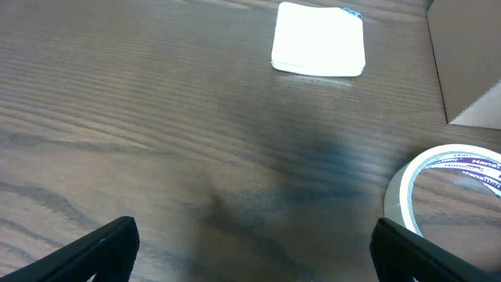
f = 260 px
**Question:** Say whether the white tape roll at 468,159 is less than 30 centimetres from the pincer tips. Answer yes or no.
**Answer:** Yes.

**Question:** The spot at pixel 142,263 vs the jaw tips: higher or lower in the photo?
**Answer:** The spot at pixel 142,263 is lower in the photo.

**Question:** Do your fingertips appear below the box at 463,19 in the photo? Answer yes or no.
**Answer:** Yes.

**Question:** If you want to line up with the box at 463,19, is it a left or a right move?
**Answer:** Right for the box at 463,19.

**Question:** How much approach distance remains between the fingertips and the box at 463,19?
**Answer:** Approx. 0.144 metres.

